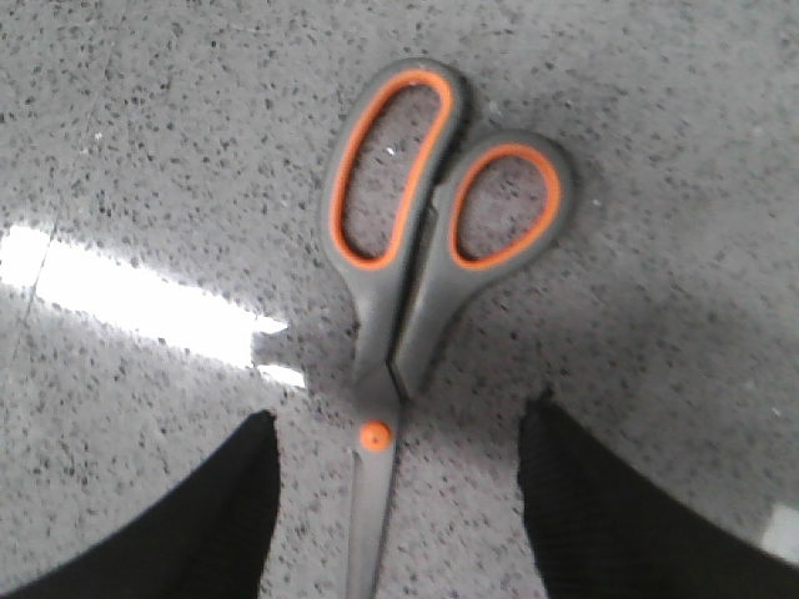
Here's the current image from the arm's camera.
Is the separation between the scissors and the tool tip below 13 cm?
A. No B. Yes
B.
